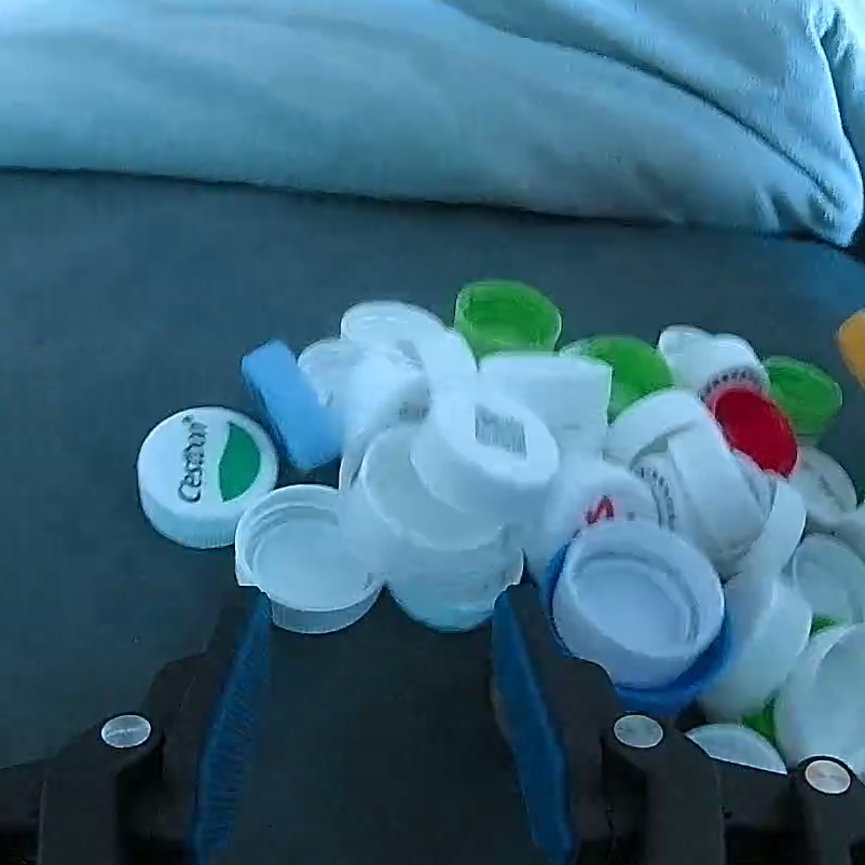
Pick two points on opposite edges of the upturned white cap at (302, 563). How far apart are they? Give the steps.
Actual size: about 3.0 cm
Edges: (266, 497), (338, 629)
Size in the image = sqrt((338 - 266)^2 + (629 - 497)^2) = 150 px
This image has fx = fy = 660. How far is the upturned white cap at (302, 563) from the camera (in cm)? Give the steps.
Distance from the camera = focal length * actual size / size in the image = 660 * 3.0 / 150 = 13.2 cm
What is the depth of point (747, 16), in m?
0.207
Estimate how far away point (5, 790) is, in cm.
6.9
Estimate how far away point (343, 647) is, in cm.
12.5
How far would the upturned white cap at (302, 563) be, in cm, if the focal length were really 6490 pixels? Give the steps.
Distance from the camera = focal length * actual size / size in the image = 6490 * 3.0 / 150 = 129.8 cm
